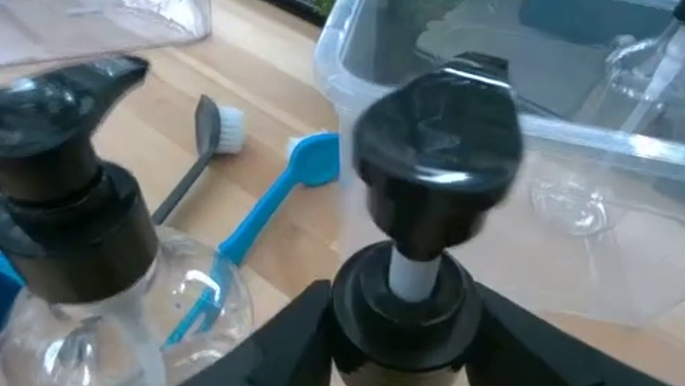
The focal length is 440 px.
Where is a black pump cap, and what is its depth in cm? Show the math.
Pixel: (438, 136)
Edge pixels: (368, 197), (518, 120)
Size in pixels = √((518 - 368)² + (197 - 120)²) = 169 px
True size ≈ 2.7 cm
Distance = focal length · true size / size in pixels = 440 · 2.7 / 169 = 7.0 cm
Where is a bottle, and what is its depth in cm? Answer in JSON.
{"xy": [131, 310], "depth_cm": 11.5}
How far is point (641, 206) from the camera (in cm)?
20.8
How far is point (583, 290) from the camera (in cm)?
27.3
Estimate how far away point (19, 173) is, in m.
0.08
